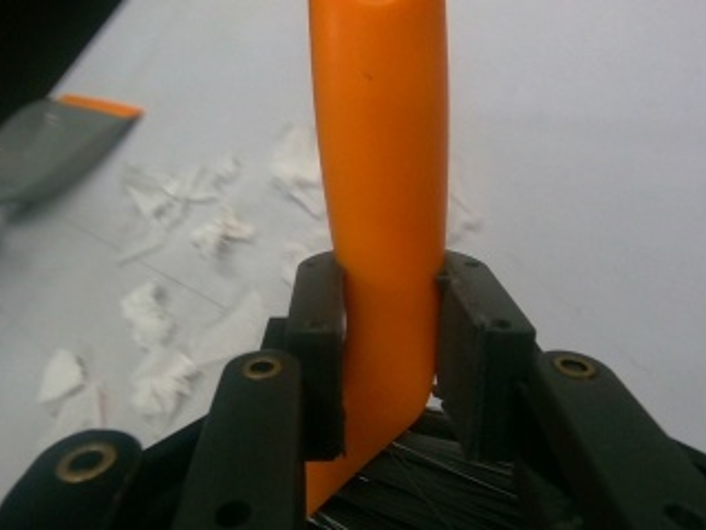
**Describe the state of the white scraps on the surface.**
The white scraps are crumpled and scattered about.

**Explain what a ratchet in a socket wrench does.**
It lets the handle swing back without turning the fastener, so it drives in only one direction at a time.

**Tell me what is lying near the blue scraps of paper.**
The scraps are white, not blue.

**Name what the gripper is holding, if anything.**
An orange brush handle.

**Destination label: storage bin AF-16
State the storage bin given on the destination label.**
The destination label gives storage bin AF-16.

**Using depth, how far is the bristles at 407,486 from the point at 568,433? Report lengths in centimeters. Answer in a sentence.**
They're about 16.0 centimetres apart.

